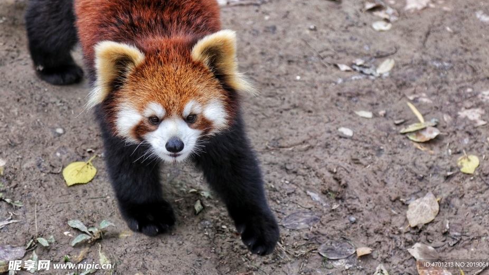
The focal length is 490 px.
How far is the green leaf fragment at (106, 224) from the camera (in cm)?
309.4
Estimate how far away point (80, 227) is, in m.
3.04
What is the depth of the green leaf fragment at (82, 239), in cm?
295.5
